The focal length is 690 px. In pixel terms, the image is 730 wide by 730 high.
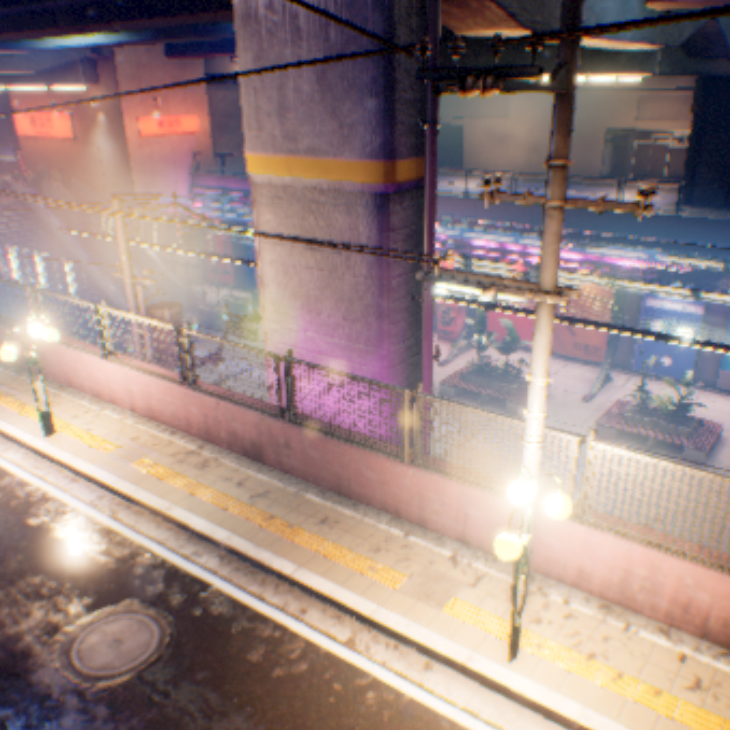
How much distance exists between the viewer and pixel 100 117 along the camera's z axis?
140 feet

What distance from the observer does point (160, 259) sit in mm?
43183

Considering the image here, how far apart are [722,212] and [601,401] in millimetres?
13880

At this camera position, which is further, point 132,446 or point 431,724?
point 132,446

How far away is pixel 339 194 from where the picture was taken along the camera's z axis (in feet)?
37.8

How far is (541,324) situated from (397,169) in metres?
4.58

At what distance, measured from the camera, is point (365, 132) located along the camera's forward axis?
10.8 m

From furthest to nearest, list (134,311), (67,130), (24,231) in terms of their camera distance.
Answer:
(67,130)
(24,231)
(134,311)

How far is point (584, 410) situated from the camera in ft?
92.1

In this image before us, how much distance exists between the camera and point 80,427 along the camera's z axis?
1389 cm

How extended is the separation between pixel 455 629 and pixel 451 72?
6.31 m

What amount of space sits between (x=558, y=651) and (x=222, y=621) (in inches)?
168

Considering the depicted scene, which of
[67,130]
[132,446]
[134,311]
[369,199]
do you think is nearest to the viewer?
[369,199]

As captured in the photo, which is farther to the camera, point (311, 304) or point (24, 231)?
point (24, 231)

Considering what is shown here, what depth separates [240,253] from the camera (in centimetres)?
4511

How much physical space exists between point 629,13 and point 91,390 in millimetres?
14685

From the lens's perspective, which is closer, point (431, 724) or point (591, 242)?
point (431, 724)

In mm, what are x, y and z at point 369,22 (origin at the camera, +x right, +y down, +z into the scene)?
(75, -4902, 10203)

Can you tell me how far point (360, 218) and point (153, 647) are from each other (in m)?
7.07

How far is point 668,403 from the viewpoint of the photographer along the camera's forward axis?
24.6 meters

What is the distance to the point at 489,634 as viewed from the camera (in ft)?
27.2

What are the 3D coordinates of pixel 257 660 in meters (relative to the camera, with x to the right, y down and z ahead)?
(-1.31, 3.63, 8.27)

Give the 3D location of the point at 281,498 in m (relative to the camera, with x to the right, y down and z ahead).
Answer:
(-1.37, 2.23, 11.27)
